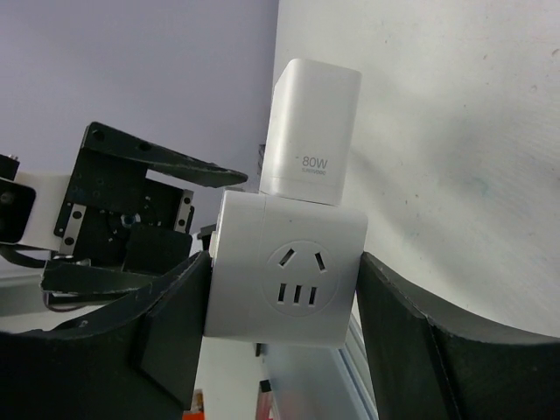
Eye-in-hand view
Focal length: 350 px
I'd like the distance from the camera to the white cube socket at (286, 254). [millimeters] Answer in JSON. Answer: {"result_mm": 132}
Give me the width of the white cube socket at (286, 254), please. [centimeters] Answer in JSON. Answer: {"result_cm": 5.6}
